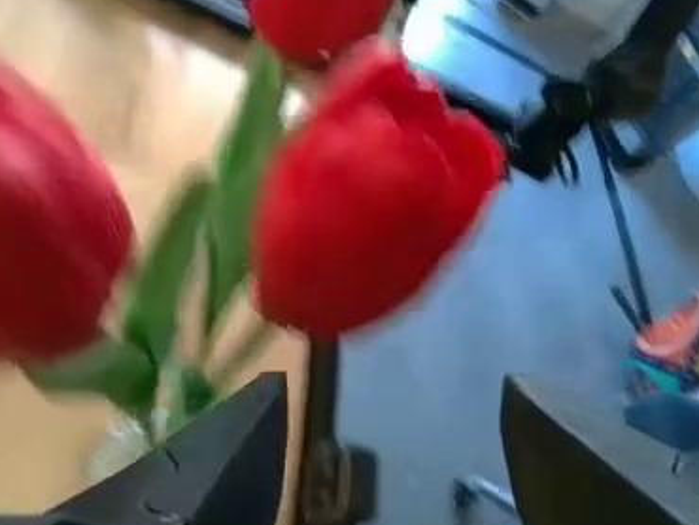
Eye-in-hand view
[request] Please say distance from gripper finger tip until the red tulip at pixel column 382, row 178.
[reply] 4.3 centimeters
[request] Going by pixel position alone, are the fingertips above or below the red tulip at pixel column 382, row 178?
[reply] below
